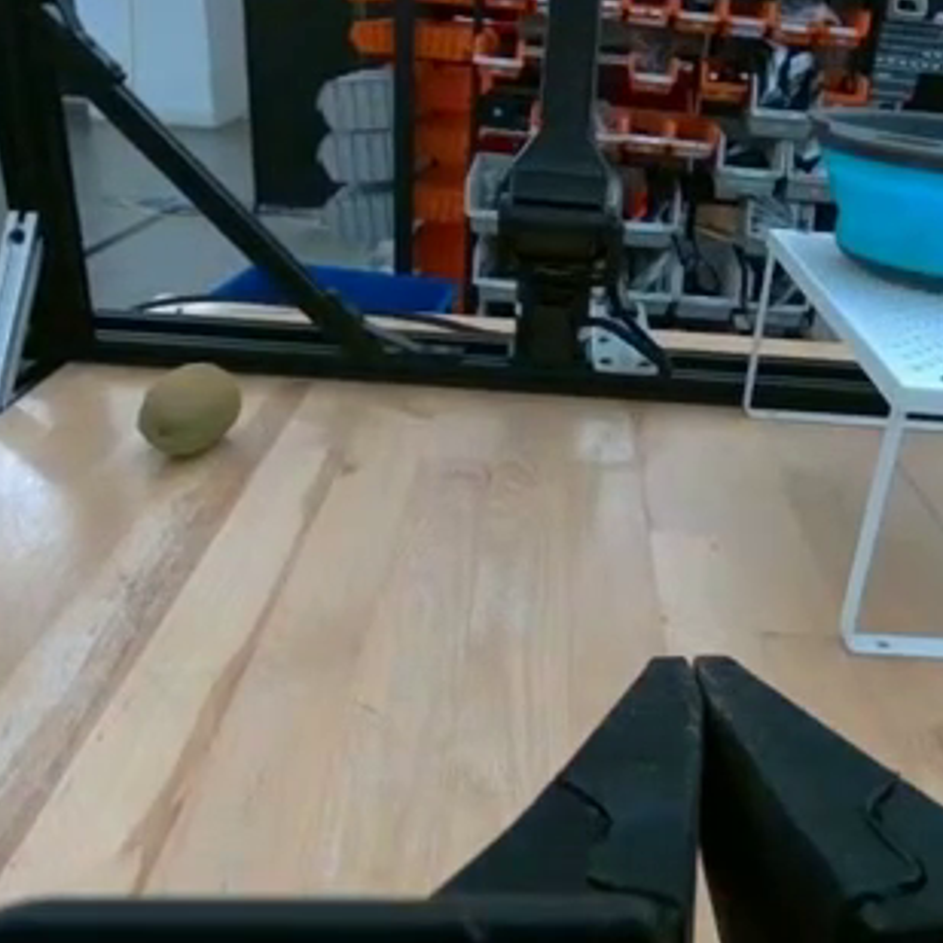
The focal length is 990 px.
Input: To tow the kiwi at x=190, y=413 further from the centre of the photo, which side of it should the rope be tied to, left or right?
Output: Left
Input: To tow the kiwi toward the nearer side edge of the picture, do you pull it right?
Output: No
